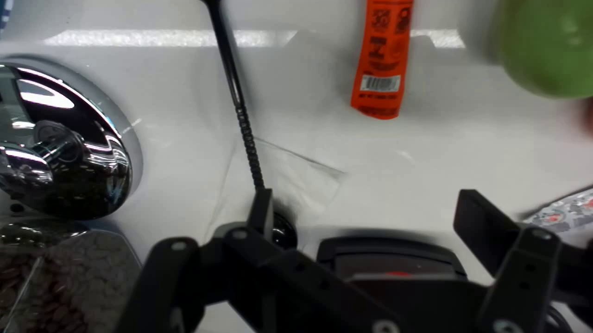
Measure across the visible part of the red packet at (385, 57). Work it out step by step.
Physical span ≈ 2.9 cm
Endpoints: (360, 53), (407, 61)
Span in pixels = √((407 - 360)² + (61 - 53)²) = 48 px
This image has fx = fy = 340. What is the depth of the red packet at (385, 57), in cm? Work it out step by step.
Distance from the camera = focal length × physical span / span in pixels = 340 × 2.9 / 48 = 20.5 cm
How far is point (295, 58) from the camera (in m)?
0.21
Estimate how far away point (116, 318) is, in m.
0.27
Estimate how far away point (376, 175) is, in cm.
24.8
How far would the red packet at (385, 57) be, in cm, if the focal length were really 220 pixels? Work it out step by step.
Distance from the camera = focal length × physical span / span in pixels = 220 × 2.9 / 48 = 13.3 cm
